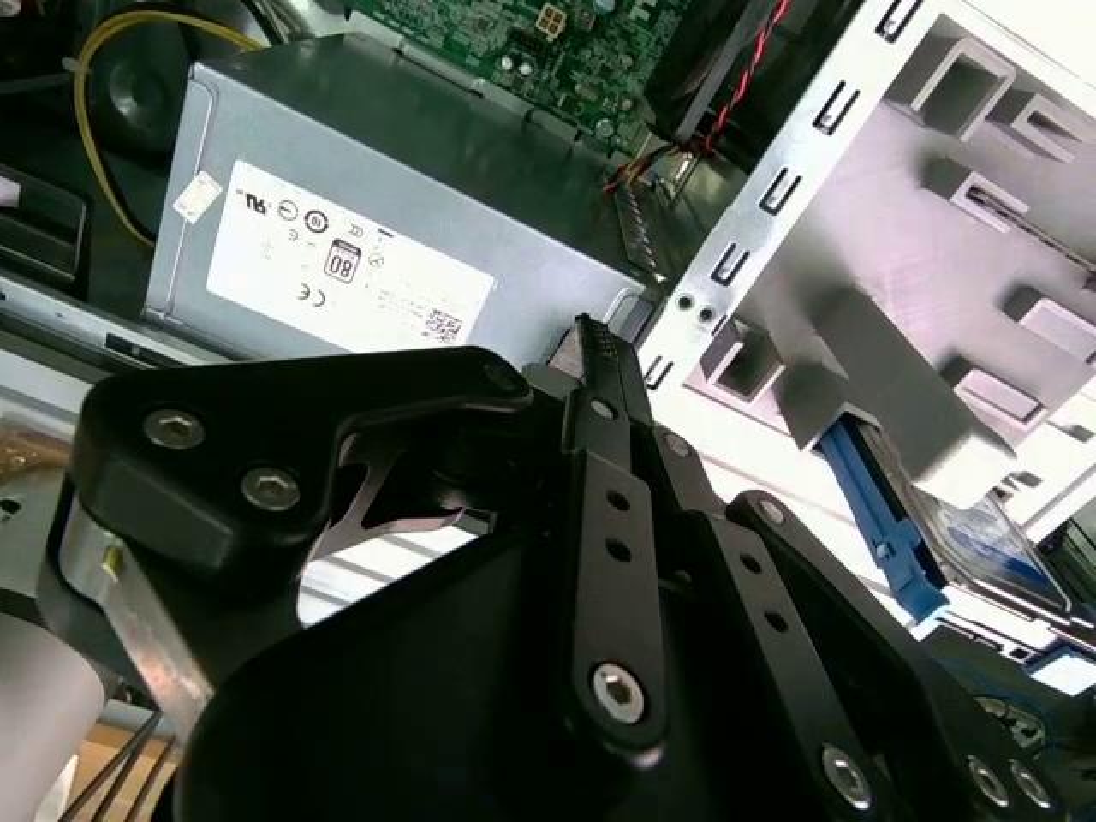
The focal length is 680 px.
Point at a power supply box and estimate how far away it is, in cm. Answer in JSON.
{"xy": [360, 206], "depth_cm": 18.9}
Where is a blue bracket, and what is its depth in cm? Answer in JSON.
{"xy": [893, 538], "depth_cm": 28.8}
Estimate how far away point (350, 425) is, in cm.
9.0
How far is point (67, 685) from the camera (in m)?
0.376
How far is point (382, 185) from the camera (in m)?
0.186
